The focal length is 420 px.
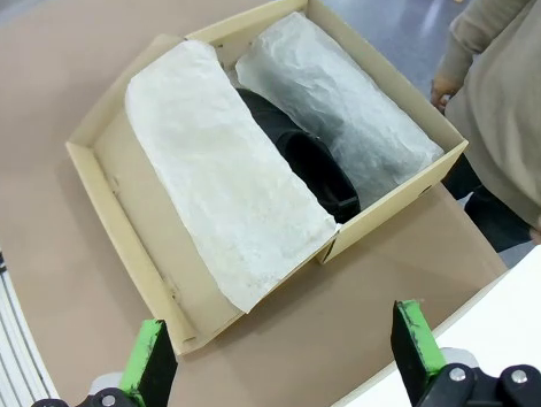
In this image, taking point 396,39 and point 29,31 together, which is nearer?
point 29,31

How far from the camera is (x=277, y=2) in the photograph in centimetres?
55.6

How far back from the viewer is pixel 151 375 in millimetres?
112

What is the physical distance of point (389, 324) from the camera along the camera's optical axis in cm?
48.2

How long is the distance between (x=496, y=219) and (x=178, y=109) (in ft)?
2.12

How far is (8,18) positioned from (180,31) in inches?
81.46

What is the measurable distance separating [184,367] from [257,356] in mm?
88

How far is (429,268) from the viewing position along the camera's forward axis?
20.34 inches

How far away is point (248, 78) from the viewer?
1.998ft

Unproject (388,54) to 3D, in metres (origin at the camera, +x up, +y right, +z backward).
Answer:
(0.755, 0.593, -1.959)

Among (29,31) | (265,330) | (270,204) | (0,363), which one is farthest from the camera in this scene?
(29,31)

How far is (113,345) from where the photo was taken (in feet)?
1.52

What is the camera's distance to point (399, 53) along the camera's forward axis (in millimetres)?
1973

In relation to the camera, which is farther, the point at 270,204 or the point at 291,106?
the point at 291,106

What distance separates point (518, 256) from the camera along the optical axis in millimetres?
1435

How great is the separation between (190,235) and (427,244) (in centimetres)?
31.1

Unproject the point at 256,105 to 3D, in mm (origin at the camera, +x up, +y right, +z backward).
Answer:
(132, -19, -551)

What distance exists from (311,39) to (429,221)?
12.10 inches

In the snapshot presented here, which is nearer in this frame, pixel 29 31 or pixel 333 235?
pixel 333 235

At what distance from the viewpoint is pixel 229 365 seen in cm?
46.0

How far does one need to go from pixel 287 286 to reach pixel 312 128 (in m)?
0.21

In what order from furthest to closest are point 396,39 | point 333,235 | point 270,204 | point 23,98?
point 396,39 → point 23,98 → point 270,204 → point 333,235

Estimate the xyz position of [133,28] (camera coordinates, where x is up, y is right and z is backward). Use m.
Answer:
(0.321, -0.253, -0.693)
